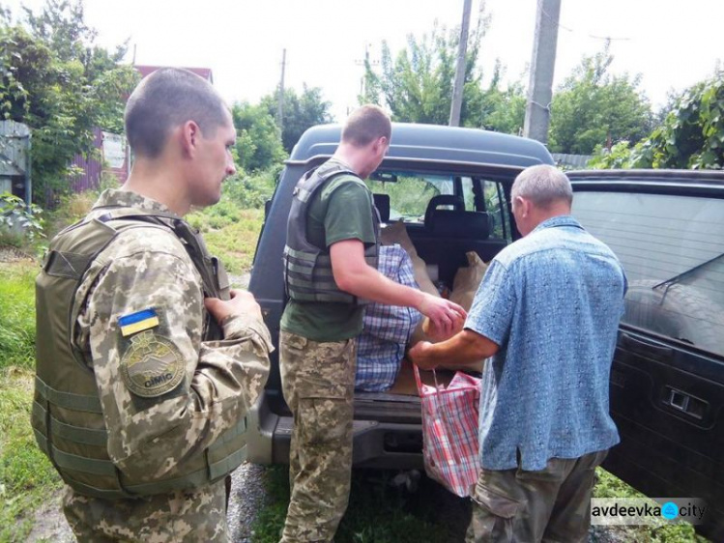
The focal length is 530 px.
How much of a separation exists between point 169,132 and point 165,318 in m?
0.46

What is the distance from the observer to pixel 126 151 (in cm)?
1388

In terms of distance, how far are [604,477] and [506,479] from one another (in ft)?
6.01

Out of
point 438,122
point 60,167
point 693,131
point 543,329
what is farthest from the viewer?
point 438,122

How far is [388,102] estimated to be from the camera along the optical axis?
16.5 meters

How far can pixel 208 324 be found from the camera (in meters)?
1.31

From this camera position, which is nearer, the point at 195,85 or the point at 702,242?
the point at 195,85

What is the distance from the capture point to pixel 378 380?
2658 mm

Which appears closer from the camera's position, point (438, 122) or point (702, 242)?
point (702, 242)

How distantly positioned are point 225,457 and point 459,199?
3.68 metres

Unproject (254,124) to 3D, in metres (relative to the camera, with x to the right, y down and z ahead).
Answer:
(-5.66, -7.78, 28.10)

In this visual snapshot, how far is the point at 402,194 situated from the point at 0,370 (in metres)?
3.60

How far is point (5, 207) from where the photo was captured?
6403mm

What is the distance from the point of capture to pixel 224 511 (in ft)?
4.48

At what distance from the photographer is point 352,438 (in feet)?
7.50

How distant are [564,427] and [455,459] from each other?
0.50 meters

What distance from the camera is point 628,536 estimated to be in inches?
110

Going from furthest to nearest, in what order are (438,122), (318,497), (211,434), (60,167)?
(438,122), (60,167), (318,497), (211,434)

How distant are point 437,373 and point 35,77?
8385 mm

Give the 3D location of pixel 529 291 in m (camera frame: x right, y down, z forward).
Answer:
(0.55, 0.07, 1.76)

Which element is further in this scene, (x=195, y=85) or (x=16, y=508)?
(x=16, y=508)

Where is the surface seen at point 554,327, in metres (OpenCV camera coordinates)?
(0.63, 0.18, 1.75)

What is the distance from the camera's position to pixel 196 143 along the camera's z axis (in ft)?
4.09
